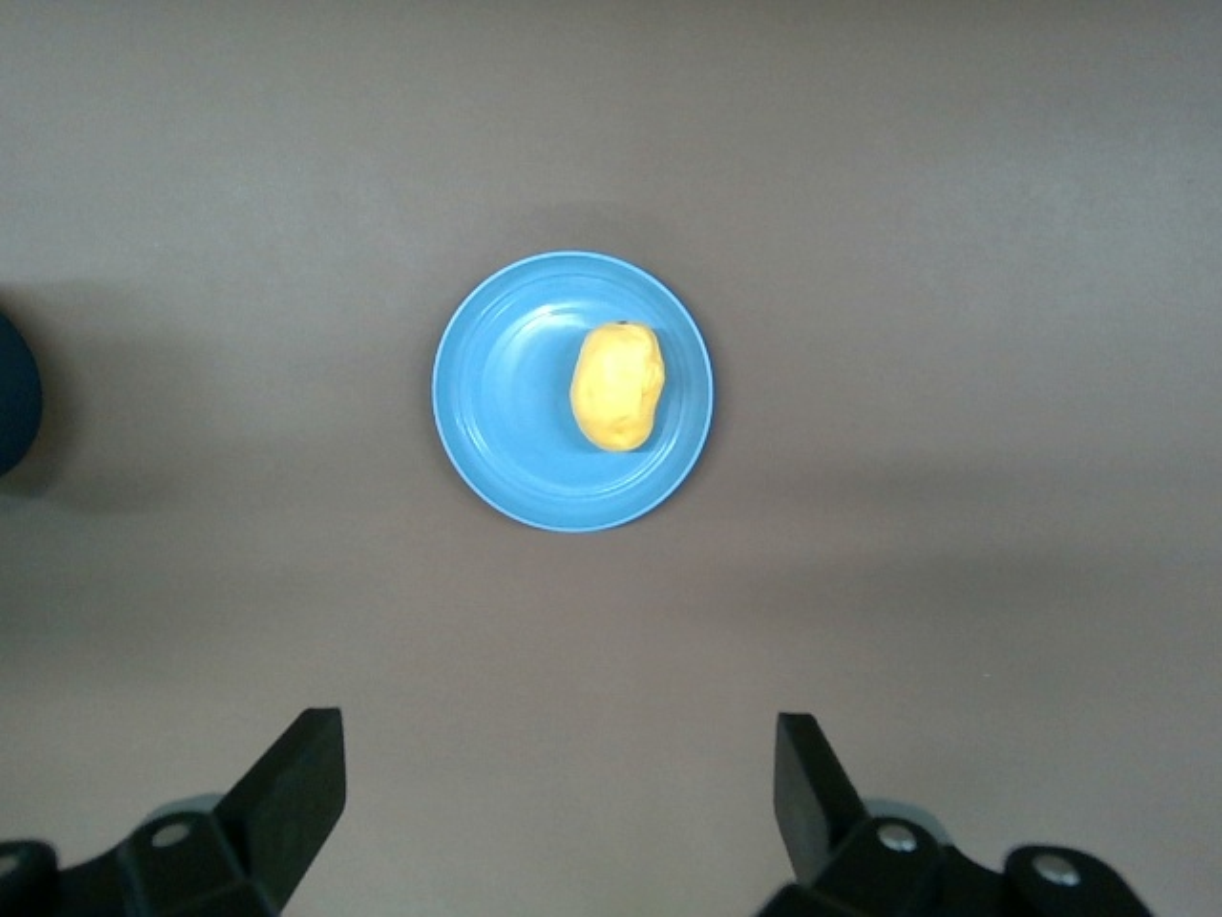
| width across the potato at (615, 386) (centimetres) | 6 |
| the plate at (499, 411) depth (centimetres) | 54 |
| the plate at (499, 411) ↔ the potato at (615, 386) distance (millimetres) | 99 |
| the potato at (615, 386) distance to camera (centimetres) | 49 |
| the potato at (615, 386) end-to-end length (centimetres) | 9 |
